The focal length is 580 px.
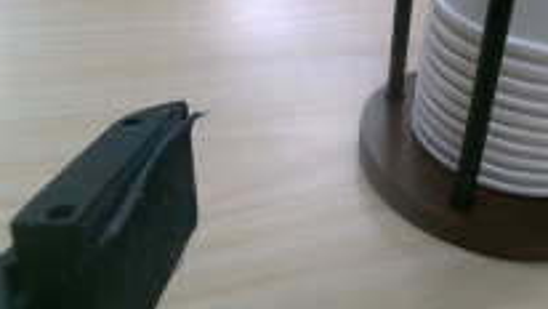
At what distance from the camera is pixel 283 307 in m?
0.17

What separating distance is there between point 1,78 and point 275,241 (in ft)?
0.50

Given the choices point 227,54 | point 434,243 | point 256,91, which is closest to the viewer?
point 434,243

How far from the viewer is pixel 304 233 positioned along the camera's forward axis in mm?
189

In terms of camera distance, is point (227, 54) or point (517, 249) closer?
point (517, 249)

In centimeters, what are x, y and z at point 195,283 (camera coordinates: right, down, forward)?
(-2.2, 3.6, 17.3)

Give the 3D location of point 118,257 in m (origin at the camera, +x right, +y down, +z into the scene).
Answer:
(-0.018, 0.012, 0.072)

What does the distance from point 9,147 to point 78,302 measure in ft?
0.56

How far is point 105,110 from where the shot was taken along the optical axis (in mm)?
243

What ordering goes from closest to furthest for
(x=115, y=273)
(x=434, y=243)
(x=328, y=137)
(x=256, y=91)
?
(x=115, y=273)
(x=434, y=243)
(x=328, y=137)
(x=256, y=91)

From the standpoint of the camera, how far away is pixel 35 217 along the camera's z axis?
67 mm

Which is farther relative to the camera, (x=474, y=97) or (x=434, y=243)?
(x=434, y=243)

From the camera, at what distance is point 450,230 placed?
0.590 ft

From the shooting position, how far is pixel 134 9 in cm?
32.4

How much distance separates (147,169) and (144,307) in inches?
0.72

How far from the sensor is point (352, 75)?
27.1cm

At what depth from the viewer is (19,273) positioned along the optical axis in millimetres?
68

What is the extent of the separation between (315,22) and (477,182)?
0.532ft

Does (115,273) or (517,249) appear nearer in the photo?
(115,273)

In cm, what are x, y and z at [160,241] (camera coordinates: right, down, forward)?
(-1.6, 1.2, 8.6)

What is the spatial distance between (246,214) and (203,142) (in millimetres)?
43

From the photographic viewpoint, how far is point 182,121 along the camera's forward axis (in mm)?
96

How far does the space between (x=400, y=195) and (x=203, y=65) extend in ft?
0.41
